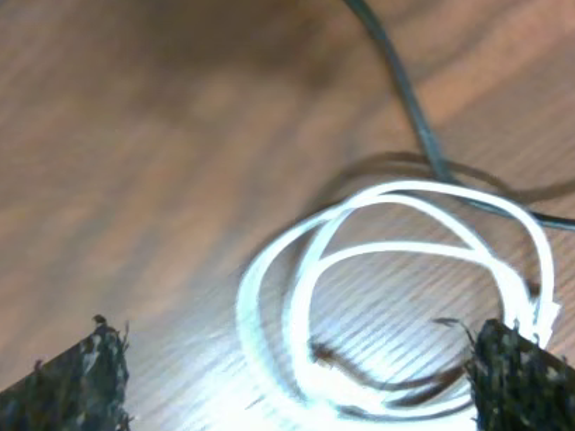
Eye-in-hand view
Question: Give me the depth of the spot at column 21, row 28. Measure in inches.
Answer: 6.1 inches.

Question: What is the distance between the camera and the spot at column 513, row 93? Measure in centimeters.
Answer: 16.7 centimeters.

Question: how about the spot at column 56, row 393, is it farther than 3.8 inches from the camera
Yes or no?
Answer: No.

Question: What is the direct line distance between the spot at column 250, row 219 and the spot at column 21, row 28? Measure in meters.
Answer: 0.104 meters.

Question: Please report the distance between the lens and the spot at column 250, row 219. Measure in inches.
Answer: 6.8 inches.

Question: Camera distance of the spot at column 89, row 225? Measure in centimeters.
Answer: 17.0 centimeters.

